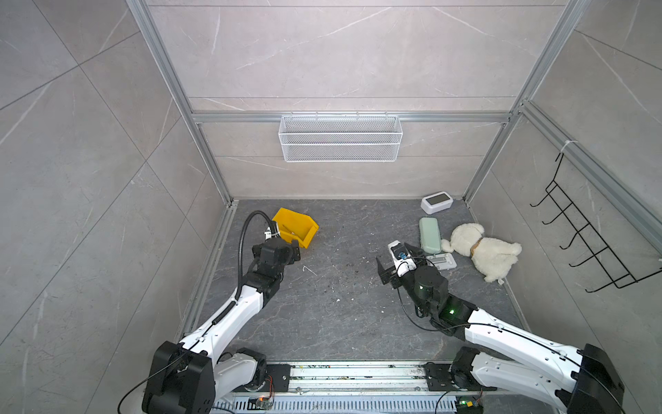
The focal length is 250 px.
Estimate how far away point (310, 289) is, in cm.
93.9
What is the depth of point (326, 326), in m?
0.850
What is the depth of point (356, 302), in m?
0.906
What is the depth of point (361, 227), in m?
1.126
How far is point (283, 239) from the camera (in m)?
0.664
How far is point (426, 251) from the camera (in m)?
1.021
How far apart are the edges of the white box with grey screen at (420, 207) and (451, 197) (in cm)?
15.6
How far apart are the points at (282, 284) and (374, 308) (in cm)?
35.4
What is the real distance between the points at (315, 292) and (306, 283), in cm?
5.1
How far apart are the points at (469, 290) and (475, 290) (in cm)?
2.3
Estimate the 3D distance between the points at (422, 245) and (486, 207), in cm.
38.3
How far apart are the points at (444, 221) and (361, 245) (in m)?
0.416
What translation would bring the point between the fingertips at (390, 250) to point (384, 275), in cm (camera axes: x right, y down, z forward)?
-3.3, 5.9, -7.3
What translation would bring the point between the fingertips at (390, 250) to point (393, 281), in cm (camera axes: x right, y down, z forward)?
-1.1, 7.4, -8.0
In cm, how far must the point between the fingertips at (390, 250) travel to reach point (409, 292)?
15.0
